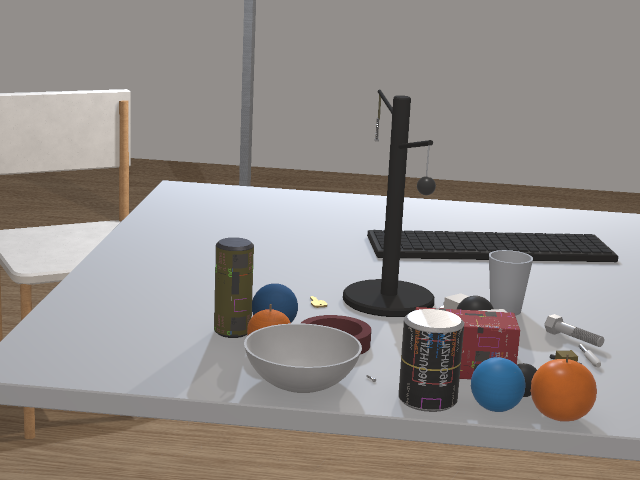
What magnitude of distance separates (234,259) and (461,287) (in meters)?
0.461

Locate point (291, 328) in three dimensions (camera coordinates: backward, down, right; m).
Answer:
(-1.527, 0.118, -0.038)

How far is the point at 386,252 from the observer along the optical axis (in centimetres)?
175.4

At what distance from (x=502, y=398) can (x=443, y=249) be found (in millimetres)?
659

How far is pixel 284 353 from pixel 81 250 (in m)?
1.706

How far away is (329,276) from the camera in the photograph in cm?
189.3

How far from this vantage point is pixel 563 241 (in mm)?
2097

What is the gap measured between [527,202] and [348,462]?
2.993 meters

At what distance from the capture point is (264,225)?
7.110 ft

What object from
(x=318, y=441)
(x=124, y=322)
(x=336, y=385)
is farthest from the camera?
(x=318, y=441)

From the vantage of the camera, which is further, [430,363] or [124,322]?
[124,322]

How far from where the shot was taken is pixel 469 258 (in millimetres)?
2017

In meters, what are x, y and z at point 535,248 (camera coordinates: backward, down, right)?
(-2.045, 0.015, 0.384)

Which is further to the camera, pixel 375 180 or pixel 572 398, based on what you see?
pixel 375 180

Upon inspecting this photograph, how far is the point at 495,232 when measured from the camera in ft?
6.999

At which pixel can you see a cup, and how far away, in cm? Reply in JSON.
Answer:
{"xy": [508, 279], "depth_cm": 172.7}

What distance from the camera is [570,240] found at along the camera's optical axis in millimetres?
2111

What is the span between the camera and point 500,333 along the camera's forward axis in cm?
148.9
